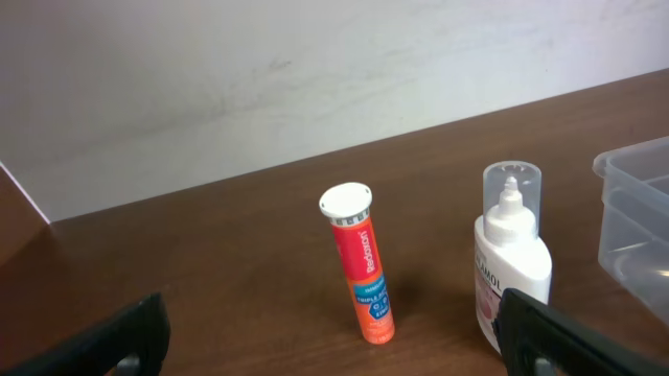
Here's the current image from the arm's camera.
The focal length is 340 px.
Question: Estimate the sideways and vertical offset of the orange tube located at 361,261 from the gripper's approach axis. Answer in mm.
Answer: You'd move 18 mm right and 73 mm down.

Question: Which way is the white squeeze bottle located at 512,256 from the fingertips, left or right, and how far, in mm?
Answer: Around 105 mm right.

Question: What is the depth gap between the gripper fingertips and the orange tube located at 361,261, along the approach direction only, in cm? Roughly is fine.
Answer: 11 cm.

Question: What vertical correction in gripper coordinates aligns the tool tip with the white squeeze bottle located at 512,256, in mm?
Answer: Shift 51 mm down.

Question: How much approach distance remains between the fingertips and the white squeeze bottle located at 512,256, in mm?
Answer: 91 mm more.

